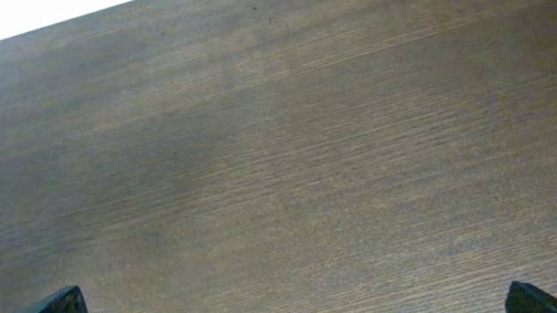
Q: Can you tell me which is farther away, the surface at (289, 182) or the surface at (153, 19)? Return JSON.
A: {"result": "surface at (153, 19)"}
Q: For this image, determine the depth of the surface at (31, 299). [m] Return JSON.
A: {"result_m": 0.331}
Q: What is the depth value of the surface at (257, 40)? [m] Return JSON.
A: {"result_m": 0.400}
